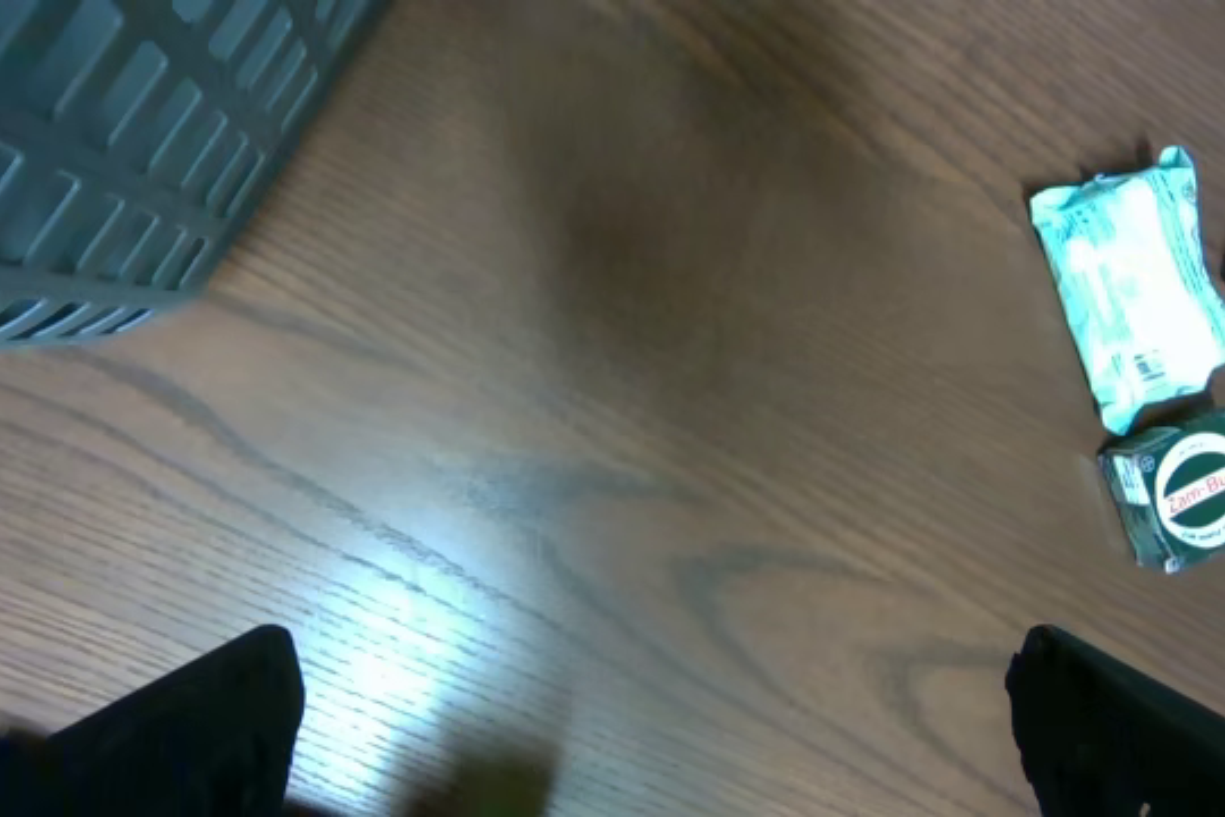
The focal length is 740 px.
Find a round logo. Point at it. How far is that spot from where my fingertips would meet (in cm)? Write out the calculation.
Where the fingertips would meet: at (643, 671), depth ≈ 9.5 cm
Round logo: at (1205, 473), depth ≈ 35.5 cm
Forward = object depth - fingertip depth = 35.5 - 9.5 = 26.0 cm
Right of the fingertips ≈ 27.1 cm
Down from the fingertips ≈ -0.3 cm
Straight-line distance = √(forward² + right² + down²) = √(26.0² + 27.1² + (-0.3)²) = 37.6 cm
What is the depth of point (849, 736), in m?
0.356
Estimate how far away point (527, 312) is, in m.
0.329
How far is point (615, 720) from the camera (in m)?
0.339
